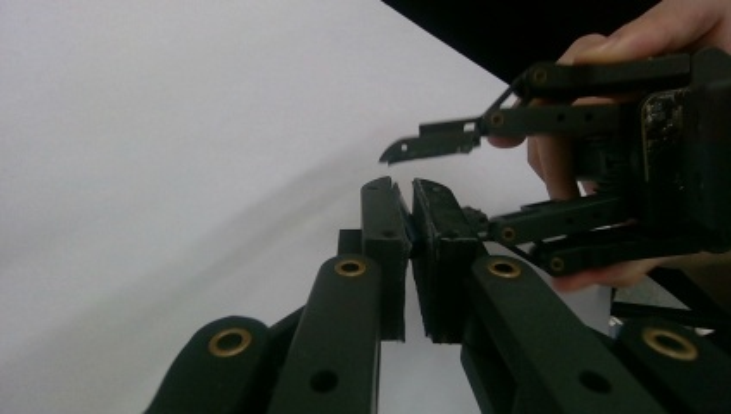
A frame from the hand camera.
- what depth is point (390, 171) at
Roughly is fine.
- Roughly 0.28 meters from the viewpoint.
- What distance is point (262, 392) from the camera at? Roughly is fine.
- It's about 0.06 meters away.
- Let me know the depth of point (207, 69). Roughly is fine.
- Point (207, 69) sits about 0.27 meters away.
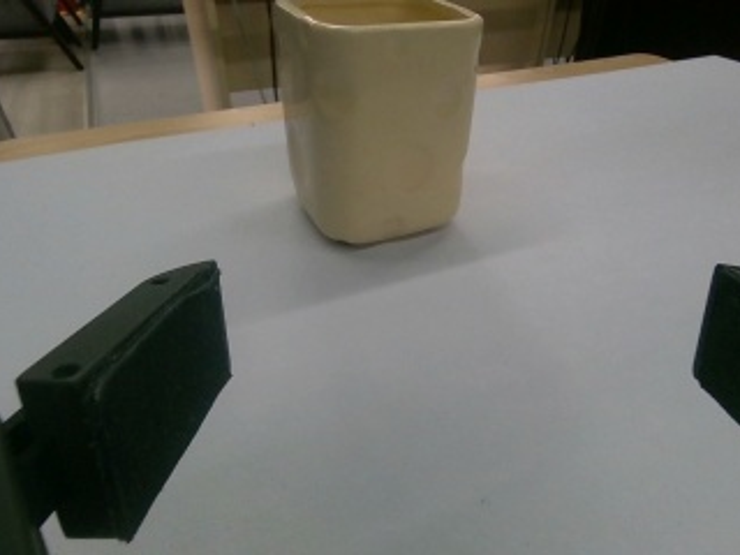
- what depth is point (38, 52) at
Roughly is fine.
- Roughly 3.17 meters from the viewpoint.
- What distance is point (42, 128) from the camera at? Roughly is fine.
- It's about 2.22 meters away.
- Let me know the depth of point (394, 142). Roughly is fine.
- Point (394, 142) sits about 0.23 meters away.
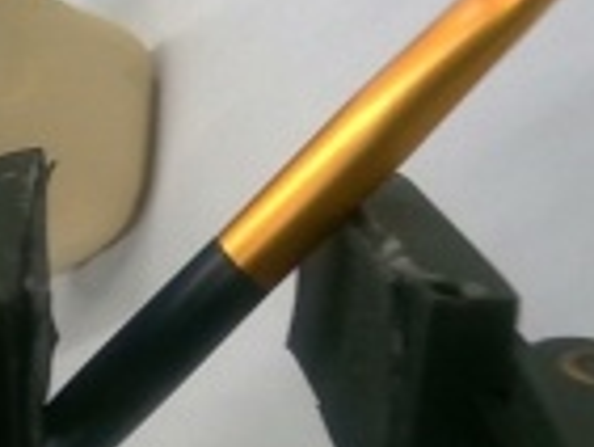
- what depth is point (157, 107) at
Roughly is fine.
- Roughly 0.33 meters from the viewpoint.
- What distance is point (10, 56) from the camera at? Roughly is fine.
- It's about 0.29 meters away.
- Let me know the depth of point (6, 314). Roughly is fine.
- Point (6, 314) sits about 0.08 meters away.
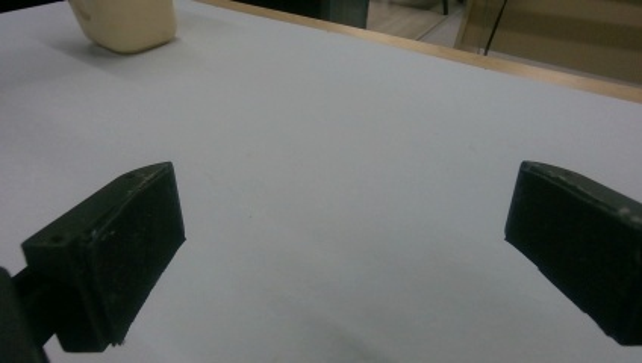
- what depth is point (535, 269) at
Roughly is fine.
- Roughly 0.17 meters from the viewpoint.
- What distance is point (182, 132) from the camera at? Roughly is fine.
- It's about 0.26 meters away.
- Let me know the depth of point (31, 83). Roughly is fine.
- Point (31, 83) sits about 0.31 meters away.
